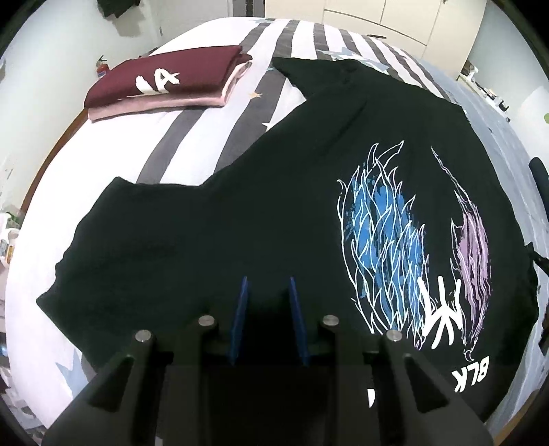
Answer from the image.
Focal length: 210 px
(1) Checking: how far is the T-shirt @ column 275, row 213 from my camera right now in m?
Solution: Roughly 0.186 metres
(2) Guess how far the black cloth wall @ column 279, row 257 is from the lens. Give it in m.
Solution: Not visible
(3) distance from camera to the surface at column 419, row 306 in m?
Solution: Roughly 0.162 metres
